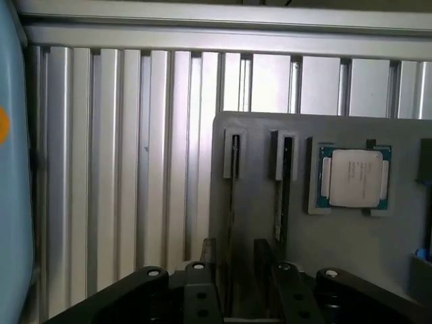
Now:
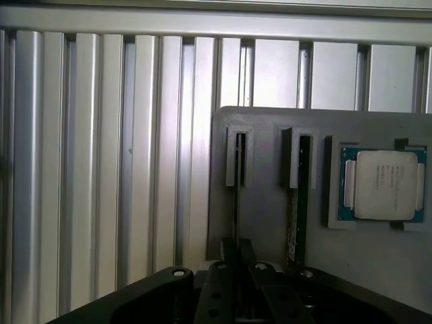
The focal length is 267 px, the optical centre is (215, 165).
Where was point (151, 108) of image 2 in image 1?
[164, 112]
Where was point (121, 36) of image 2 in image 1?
[138, 51]
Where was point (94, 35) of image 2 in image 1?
[115, 50]
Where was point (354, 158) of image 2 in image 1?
[330, 156]
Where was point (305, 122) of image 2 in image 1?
[289, 125]
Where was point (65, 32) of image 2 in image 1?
[91, 48]
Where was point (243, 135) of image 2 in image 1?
[238, 136]
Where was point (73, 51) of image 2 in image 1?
[97, 64]
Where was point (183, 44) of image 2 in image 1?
[192, 58]
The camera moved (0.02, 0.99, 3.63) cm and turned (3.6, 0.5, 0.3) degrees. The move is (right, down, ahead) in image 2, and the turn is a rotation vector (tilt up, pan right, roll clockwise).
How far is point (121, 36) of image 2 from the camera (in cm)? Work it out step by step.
In image 1: (138, 51)
Lens distortion: small
With the camera's turn undone = (138, 51) rotated by (-3.6, -0.5, -0.3) degrees = (137, 70)
Shift in y = 70 - 36 = 34 px
Pixels from centre = 70 - 165 = -95 px
Depth = (focal length × move down - pixels from centre × move ahead) / shift = (267 × 0.99 - (-95) × 3.63) / 34 = (264.33 - (-344.85)) / 34 = 609.18 / 34 = 17.9 cm
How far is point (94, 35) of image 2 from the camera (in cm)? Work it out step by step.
In image 1: (115, 50)
Lens distortion: small
With the camera's turn undone = (115, 50) rotated by (-3.6, -0.5, -0.3) degrees = (114, 70)
Shift in y = 70 - 35 = 35 px
Pixels from centre = 70 - 165 = -95 px
Depth = (focal length × move down - pixels from centre × move ahead) / shift = (267 × 0.99 - (-95) × 3.63) / 35 = (264.33 - (-344.85)) / 35 = 609.18 / 35 = 17.4 cm
